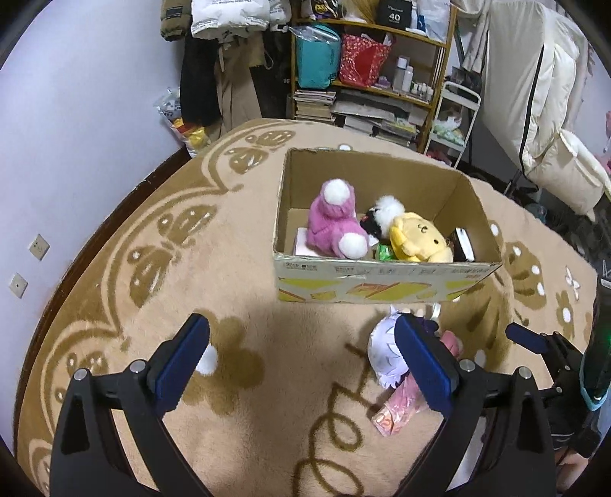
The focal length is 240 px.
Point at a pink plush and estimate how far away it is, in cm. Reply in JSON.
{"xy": [332, 222], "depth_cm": 18.7}
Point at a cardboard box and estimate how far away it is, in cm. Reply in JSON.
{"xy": [382, 287], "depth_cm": 22.7}
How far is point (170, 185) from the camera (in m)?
0.406
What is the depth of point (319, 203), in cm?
19.4
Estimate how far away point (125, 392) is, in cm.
4.8
